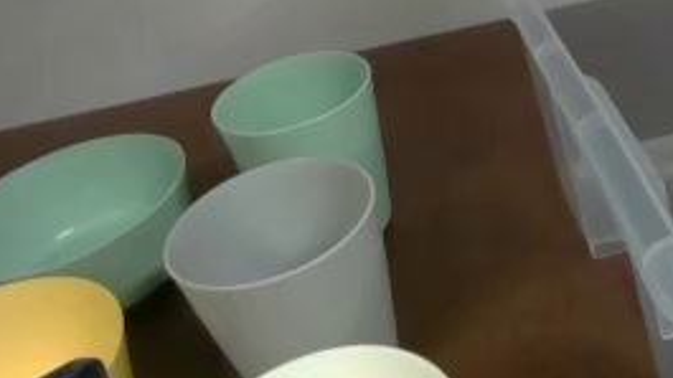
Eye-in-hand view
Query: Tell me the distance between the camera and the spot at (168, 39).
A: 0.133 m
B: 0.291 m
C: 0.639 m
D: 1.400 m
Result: C: 0.639 m
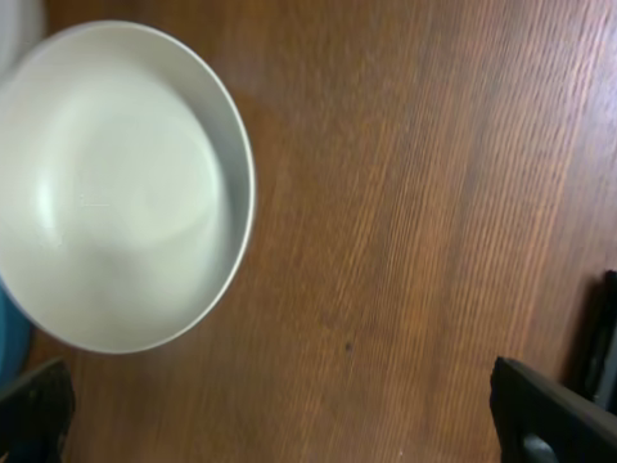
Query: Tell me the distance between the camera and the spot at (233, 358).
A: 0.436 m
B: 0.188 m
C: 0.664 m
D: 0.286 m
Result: D: 0.286 m
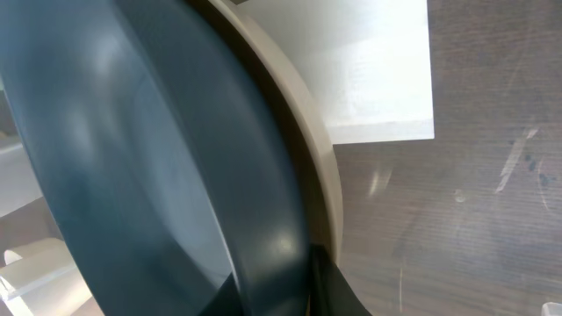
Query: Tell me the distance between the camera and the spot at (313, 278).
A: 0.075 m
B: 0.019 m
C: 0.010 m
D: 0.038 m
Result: A: 0.075 m
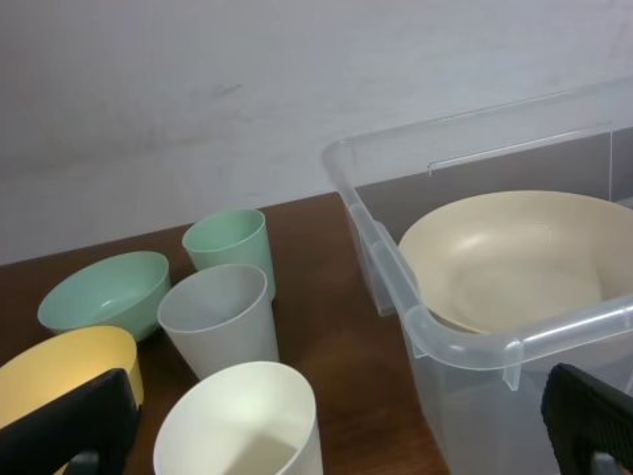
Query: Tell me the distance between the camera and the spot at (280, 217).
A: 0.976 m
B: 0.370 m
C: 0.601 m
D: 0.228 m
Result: C: 0.601 m
